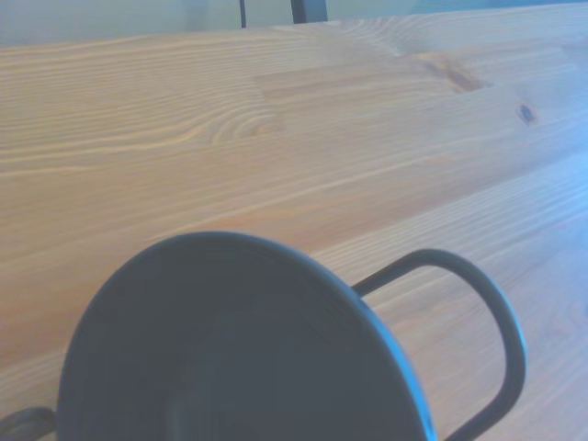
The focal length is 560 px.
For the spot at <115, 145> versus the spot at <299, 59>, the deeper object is the spot at <299, 59>.
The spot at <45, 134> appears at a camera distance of 28.4cm.
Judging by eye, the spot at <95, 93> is 30.9cm from the camera.
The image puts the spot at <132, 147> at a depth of 29.8cm.
